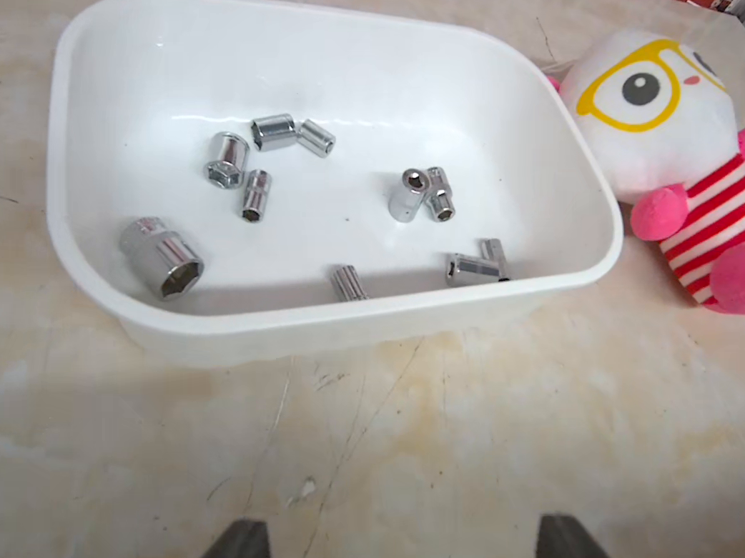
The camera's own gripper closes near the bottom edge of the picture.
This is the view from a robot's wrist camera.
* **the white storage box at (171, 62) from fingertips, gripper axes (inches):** left by 4.5, up by 2.6, forward by 7.8
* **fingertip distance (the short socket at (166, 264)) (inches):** 6.1
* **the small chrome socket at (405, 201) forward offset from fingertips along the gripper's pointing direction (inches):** 7.7
